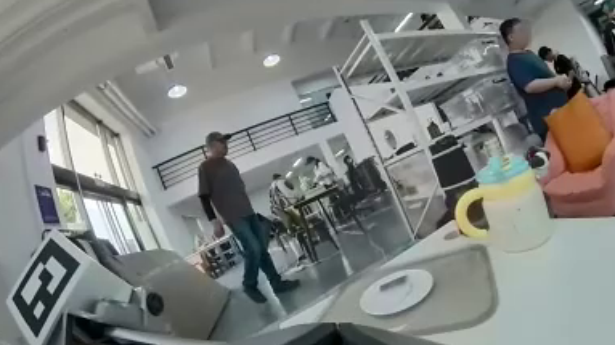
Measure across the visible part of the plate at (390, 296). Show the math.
True size: about 14.7 cm
Edge pixels: (363, 309), (430, 275)
Apparent size = sqrt((430 - 363)^2 + (309 - 275)^2) = 75 px
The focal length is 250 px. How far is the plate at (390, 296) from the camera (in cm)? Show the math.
Depth = focal length * true size / apparent size = 250 * 14.7 / 75 = 49.0 cm
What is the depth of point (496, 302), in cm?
30.5
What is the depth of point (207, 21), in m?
1.48
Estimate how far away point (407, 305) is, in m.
0.41
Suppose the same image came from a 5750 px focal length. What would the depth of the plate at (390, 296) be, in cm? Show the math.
Depth = focal length * true size / apparent size = 5750 * 14.7 / 75 = 1127.0 cm
